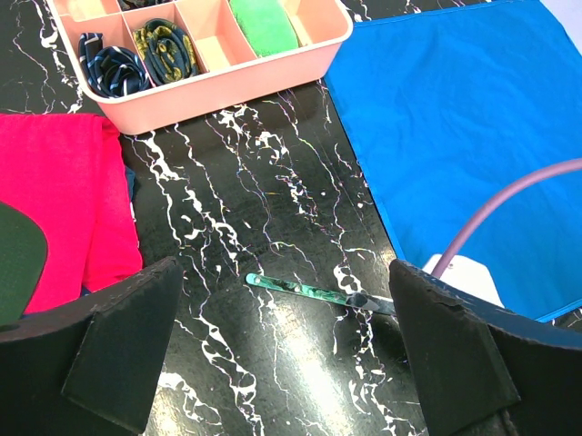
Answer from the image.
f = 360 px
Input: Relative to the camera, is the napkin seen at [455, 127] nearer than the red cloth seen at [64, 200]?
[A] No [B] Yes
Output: A
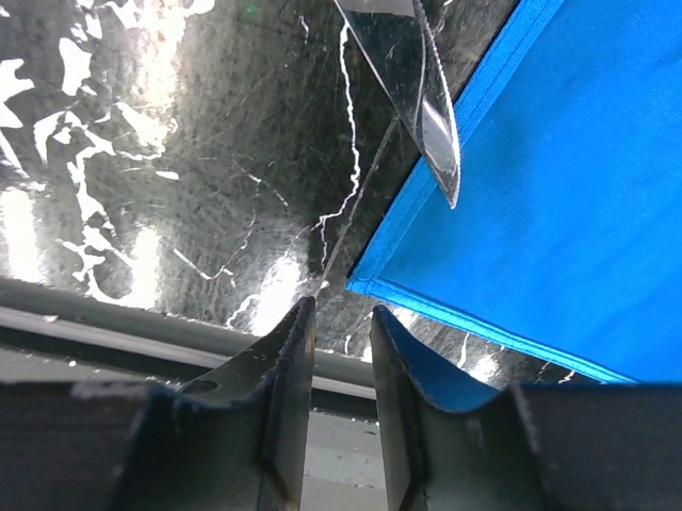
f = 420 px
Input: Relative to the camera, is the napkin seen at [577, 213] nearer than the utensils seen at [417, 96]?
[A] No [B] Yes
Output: A
